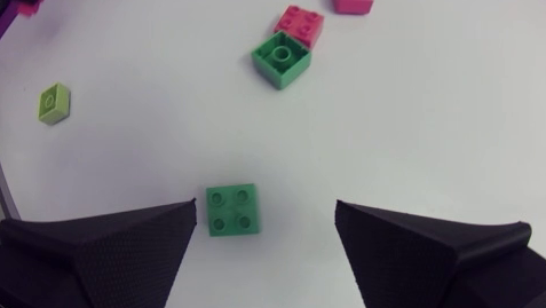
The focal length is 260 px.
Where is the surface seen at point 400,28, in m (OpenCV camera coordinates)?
(0.122, -0.118, 0.206)

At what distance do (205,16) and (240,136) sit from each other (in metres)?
0.13

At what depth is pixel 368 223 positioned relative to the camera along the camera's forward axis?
8.3 centimetres

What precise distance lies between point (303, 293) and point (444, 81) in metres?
0.21

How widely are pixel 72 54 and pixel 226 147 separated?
0.758 ft

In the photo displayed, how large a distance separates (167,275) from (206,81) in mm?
157

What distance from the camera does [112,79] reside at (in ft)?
0.68

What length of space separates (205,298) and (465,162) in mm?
229

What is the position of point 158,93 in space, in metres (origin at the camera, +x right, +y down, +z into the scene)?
(-0.097, -0.050, 0.201)

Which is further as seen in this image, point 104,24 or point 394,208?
point 104,24

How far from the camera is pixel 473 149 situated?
0.18 m

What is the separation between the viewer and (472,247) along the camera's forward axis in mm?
41

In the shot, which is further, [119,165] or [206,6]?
[206,6]

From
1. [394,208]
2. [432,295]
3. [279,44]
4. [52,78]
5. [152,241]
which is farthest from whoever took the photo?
[52,78]

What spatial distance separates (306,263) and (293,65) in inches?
5.66

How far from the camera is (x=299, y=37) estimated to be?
185 mm

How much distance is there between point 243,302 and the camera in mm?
161

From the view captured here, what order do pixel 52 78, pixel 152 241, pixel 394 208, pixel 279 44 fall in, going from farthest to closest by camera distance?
pixel 52 78 > pixel 279 44 > pixel 394 208 > pixel 152 241

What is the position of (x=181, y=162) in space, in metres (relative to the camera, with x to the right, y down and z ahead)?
(-0.068, 0.006, 0.186)

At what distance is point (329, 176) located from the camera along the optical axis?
0.587ft

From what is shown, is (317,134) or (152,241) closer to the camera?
(152,241)

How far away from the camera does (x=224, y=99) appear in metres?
0.20

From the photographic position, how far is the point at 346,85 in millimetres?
194
